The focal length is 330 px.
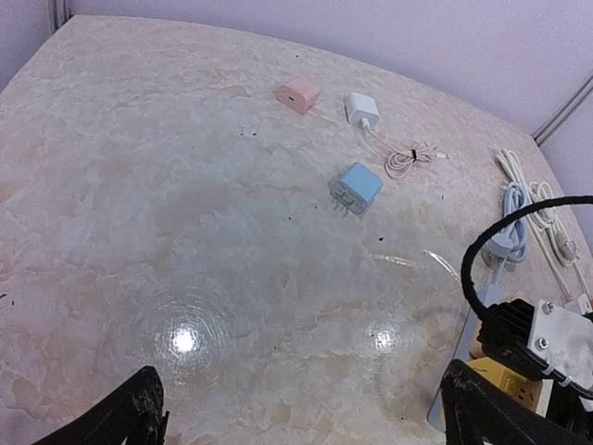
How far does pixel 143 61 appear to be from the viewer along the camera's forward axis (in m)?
0.385

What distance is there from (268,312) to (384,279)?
0.125 metres

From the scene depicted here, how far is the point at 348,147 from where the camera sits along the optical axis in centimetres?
40.9

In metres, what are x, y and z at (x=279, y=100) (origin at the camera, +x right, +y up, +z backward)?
(-0.024, 0.163, -0.417)

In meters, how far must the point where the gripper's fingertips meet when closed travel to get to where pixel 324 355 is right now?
0.175

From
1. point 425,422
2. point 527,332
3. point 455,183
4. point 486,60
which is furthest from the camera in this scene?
point 486,60

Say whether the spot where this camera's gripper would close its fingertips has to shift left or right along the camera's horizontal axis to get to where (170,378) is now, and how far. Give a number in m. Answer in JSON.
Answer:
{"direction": "left", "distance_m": 0.094}

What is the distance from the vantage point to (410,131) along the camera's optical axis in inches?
19.03

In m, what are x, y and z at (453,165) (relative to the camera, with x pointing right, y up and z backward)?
(0.248, 0.091, -0.475)

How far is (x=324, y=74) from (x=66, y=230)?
434mm

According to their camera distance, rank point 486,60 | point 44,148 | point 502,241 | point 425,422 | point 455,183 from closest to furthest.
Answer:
point 425,422 < point 44,148 < point 502,241 < point 455,183 < point 486,60

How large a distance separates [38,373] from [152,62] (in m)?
0.399

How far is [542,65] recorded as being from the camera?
562 mm

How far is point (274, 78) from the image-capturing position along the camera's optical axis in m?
0.444

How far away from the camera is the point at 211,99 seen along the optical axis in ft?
1.244

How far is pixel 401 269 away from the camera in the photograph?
1.085 ft

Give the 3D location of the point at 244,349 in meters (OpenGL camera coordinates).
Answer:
(-0.042, -0.098, -0.241)

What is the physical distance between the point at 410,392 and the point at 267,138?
30.8 centimetres

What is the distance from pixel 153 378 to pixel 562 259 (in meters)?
0.625

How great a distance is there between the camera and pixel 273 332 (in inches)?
10.07

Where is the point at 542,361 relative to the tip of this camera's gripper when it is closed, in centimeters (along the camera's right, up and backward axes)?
(13.1, -2.4, -3.7)

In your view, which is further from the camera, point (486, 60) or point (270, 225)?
point (486, 60)

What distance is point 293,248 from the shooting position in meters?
0.304

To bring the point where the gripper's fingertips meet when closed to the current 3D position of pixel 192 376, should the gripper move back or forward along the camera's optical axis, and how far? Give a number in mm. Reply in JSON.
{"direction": "forward", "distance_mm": 123}

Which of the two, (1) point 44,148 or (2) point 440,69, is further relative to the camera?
(2) point 440,69

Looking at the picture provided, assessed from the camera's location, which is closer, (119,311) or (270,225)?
(119,311)

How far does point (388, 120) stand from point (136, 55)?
1.286ft
